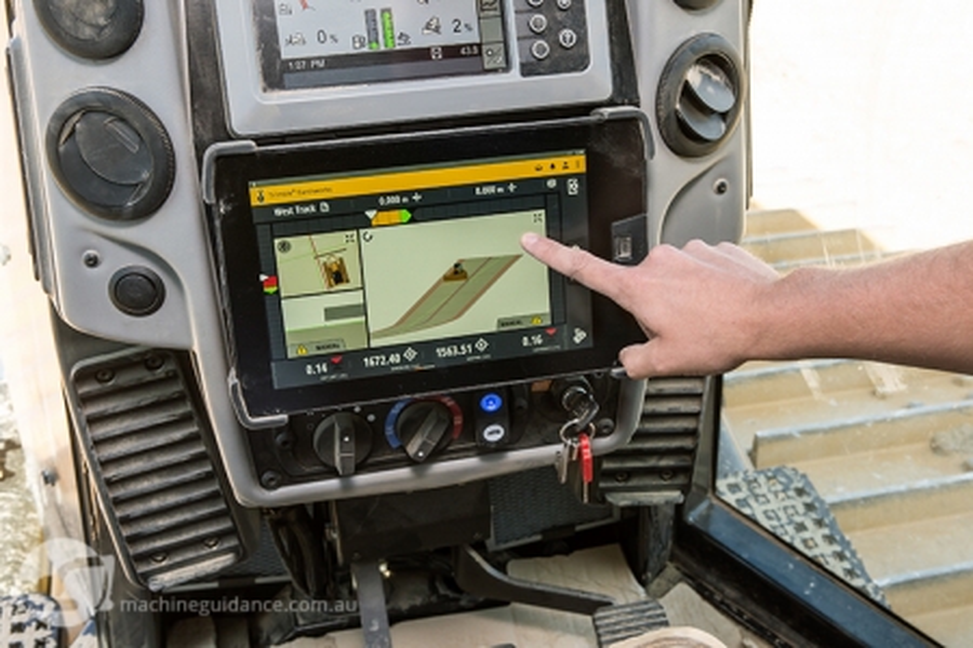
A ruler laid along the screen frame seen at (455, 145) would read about 27.4 centimetres.
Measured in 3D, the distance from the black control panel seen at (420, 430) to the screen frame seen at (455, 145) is 19.4 centimetres.
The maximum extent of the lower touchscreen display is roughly 20.4 centimetres.
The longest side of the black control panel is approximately 24.3 centimetres.
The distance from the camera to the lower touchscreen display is 96.9 centimetres.
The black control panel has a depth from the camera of 101.6 centimetres.
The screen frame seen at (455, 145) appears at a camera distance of 95.1 centimetres.
